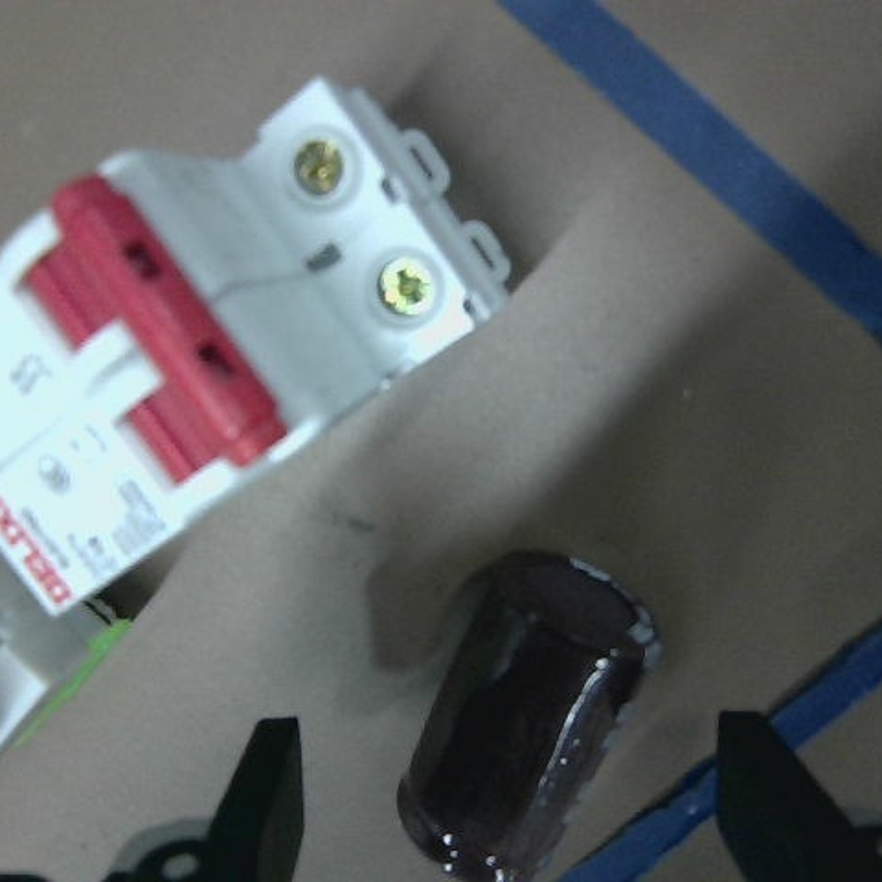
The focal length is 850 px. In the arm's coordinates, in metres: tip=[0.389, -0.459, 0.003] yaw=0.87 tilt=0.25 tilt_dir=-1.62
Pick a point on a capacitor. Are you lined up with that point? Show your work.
Capacitor: pixel (526, 719)
Where the gripper would land: (504, 749)
Gap right in the picture ≈ 0.006 m
Gap up in the picture ≈ 0.021 m
Picture right, in the arm's axes = (cos(yaw), sin(yaw)) = (cos(0.87), sin(0.87)) = (0.645, 0.764)
Picture up, in the arm's axes = (-sin(yaw), cos(yaw)) = (-0.764, 0.645)
Move = gap right · picture right + gap up · picture up = 0.006 · (0.645, 0.764) + 0.021 · (-0.764, 0.645) = (-0.012, 0.018) m
Goal = tip + move = (0.389, -0.459) + (-0.012, 0.018) = (0.377, -0.441) m
Distance to move = √((-0.012)² + 0.018²) = 0.022 m
Lined up (within 0.02 m)? 0.022 ≥ 0.02, so no
